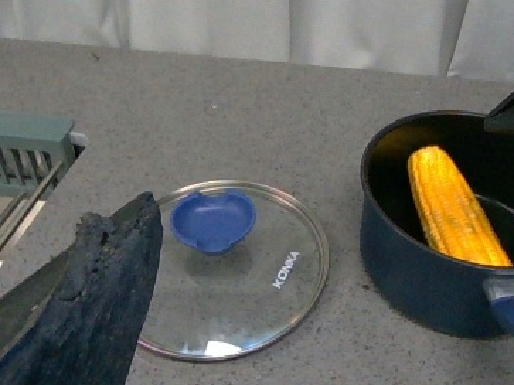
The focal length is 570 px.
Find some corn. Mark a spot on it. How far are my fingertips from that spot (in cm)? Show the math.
Where the fingertips would meet: at (397, 213), depth ~ 10.2 cm
Corn: at (459, 232), depth ~ 39.6 cm
Forward = object depth - fingertip depth = 39.6 - 10.2 = 29.4 cm
Right of the fingertips ~ 7.3 cm
Down from the fingertips ~ 6.7 cm
Total distance = sqrt(forward**2 + right**2 + down**2) = sqrt(29.4**2 + 7.3**2 + 6.7**2) = 31.0 cm
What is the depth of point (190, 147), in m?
0.569
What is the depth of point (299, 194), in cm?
52.0
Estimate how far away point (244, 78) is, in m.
0.682
